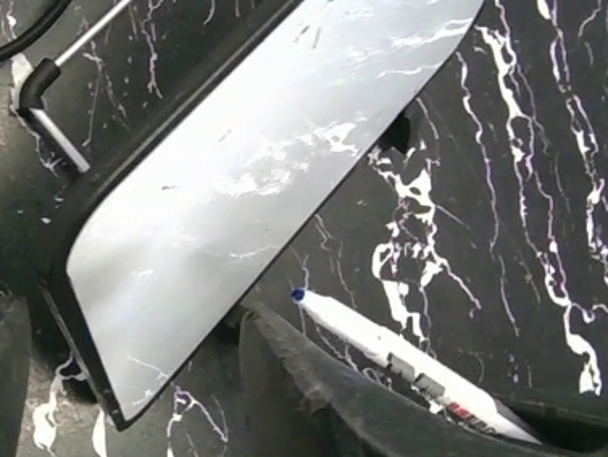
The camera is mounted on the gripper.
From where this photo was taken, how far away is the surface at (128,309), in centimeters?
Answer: ~19.8 centimeters
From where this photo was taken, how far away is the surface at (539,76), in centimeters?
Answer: ~51.6 centimeters
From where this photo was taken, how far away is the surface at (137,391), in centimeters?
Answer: ~28.5 centimeters
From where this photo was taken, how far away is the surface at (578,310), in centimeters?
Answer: ~53.0 centimeters
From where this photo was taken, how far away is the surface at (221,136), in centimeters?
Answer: ~17.2 centimeters
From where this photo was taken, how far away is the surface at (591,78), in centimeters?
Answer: ~54.8 centimeters
